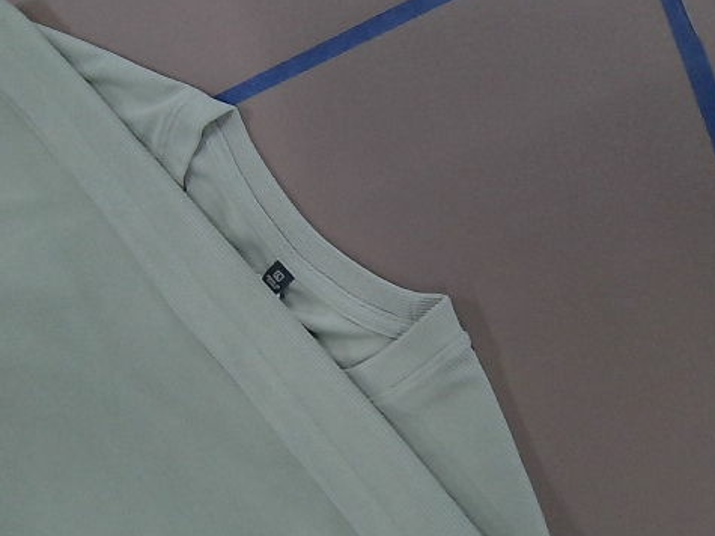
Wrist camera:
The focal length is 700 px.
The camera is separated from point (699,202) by 30 centimetres.
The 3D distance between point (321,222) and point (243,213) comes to 5 centimetres.
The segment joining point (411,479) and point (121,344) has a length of 19 centimetres.
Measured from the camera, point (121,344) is 41 centimetres away.
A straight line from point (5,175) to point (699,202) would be 40 centimetres long.
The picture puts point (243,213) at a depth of 38 centimetres.
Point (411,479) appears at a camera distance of 35 centimetres.
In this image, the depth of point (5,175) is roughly 45 centimetres.
